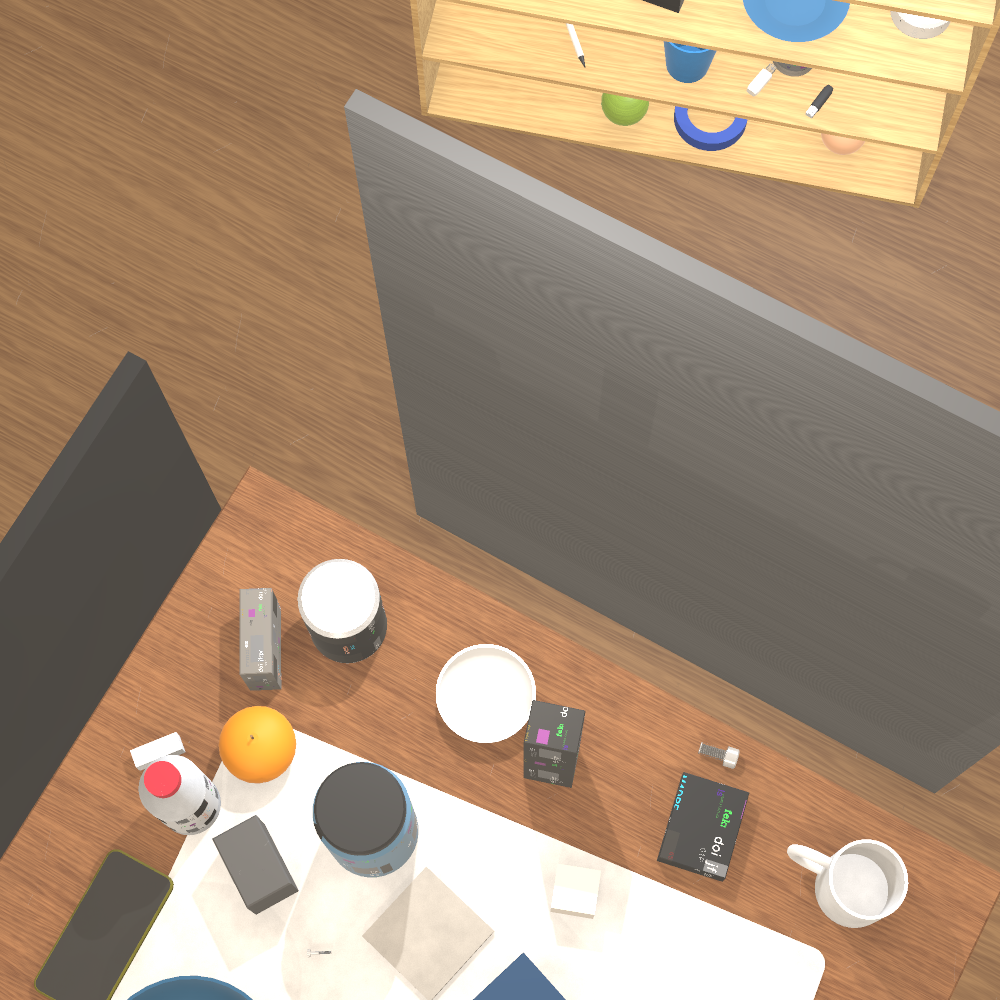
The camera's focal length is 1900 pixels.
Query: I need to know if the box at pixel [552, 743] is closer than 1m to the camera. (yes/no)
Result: no
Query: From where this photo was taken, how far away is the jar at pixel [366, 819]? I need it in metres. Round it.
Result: 1.6m
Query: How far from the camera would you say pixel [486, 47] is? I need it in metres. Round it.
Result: 2.8m
